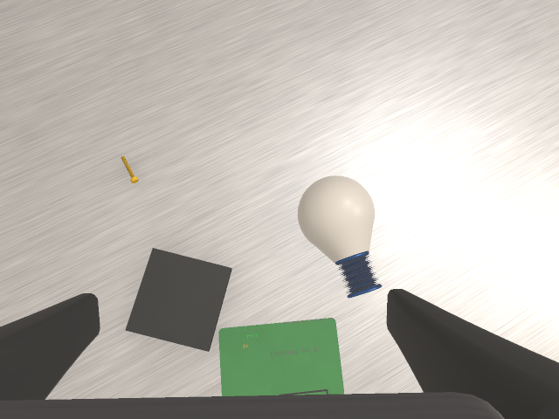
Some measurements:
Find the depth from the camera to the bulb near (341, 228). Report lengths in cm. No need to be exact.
26 centimetres
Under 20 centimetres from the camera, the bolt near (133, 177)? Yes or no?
No
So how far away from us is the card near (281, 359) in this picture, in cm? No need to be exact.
28 centimetres
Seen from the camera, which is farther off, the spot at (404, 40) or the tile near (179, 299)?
The spot at (404, 40)
